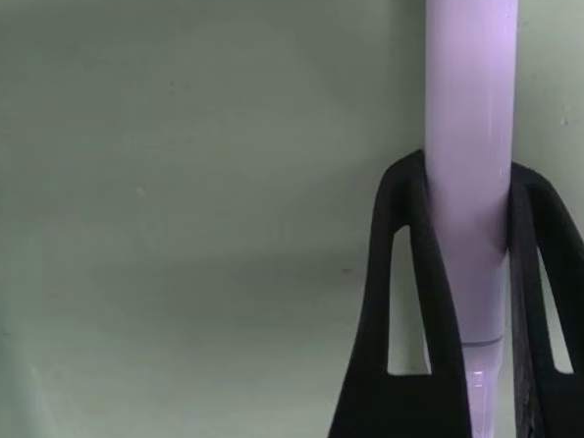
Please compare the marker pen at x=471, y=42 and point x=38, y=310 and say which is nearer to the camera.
The marker pen at x=471, y=42.
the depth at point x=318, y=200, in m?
Roughly 0.131 m.
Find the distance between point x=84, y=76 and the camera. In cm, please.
Roughly 13.3 cm.
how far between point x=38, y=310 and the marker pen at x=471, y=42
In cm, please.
Roughly 11.1 cm.
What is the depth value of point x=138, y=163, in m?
Roughly 0.137 m.
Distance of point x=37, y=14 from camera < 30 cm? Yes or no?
Yes.
